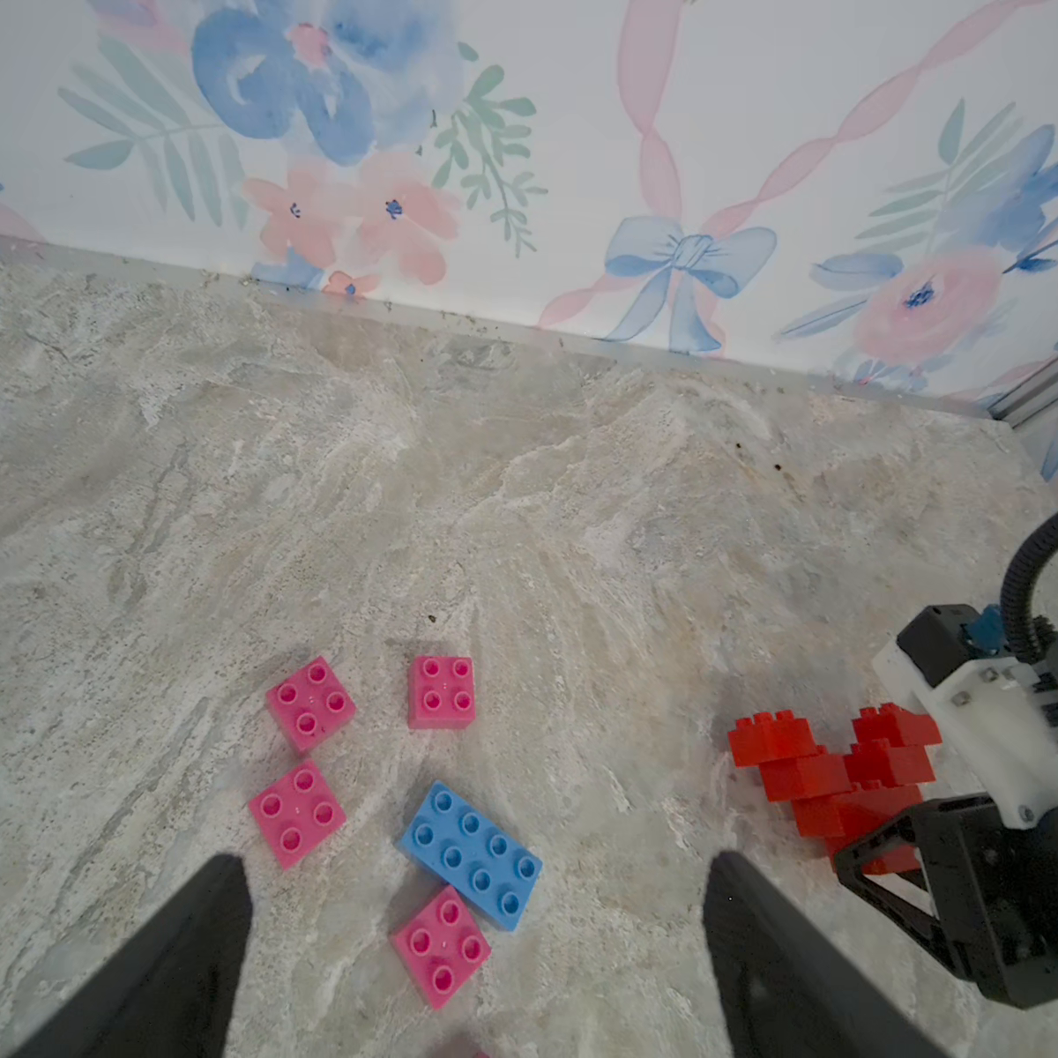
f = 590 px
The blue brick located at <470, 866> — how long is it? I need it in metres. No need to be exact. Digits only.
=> 0.06
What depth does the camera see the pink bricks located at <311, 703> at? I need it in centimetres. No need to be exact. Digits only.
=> 29
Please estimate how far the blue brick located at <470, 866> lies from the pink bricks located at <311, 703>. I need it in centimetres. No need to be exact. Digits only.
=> 10
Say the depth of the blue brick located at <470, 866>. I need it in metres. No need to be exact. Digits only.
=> 0.27
